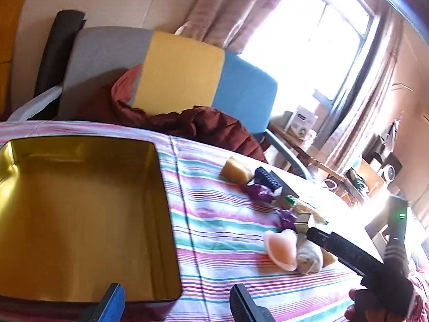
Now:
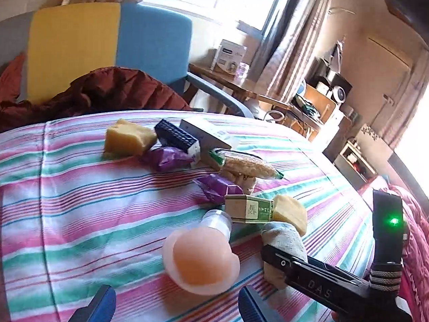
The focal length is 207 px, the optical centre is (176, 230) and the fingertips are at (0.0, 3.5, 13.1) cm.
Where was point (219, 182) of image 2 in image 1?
[291, 215]
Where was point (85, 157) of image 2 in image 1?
[207, 173]
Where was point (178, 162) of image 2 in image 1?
[268, 196]
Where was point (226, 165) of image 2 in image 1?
[296, 207]
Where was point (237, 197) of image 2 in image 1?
[302, 225]
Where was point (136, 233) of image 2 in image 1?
[243, 227]
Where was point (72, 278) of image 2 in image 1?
[204, 237]
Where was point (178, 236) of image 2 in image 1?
[272, 235]
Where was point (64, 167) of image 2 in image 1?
[193, 173]
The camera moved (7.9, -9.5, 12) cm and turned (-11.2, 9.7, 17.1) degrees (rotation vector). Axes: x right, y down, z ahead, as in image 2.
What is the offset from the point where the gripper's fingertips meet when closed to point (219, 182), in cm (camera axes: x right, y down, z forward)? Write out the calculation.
In image 1: (291, 215)
Lens distortion: too large to triangulate
Depth ≈ 24.4 cm
Right of the camera ≈ 5.3 cm
Down from the camera ≈ -5.9 cm
Offset = (right, down, depth) − fingertips = (5.3, -5.9, 24.4) − (0.0, 3.5, 13.1) = (5.3, -9.4, 11.3) cm
Would closing now pinch that exact spot? no
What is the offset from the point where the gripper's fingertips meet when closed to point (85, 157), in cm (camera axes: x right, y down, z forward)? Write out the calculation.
In image 1: (207, 173)
Lens distortion: too large to triangulate
Depth ≈ 26.2 cm
Right of the camera ≈ -13.0 cm
Down from the camera ≈ -10.4 cm
Offset = (right, down, depth) − fingertips = (-13.0, -10.4, 26.2) − (0.0, 3.5, 13.1) = (-13.0, -13.9, 13.1) cm
Would closing now pinch that exact spot? no
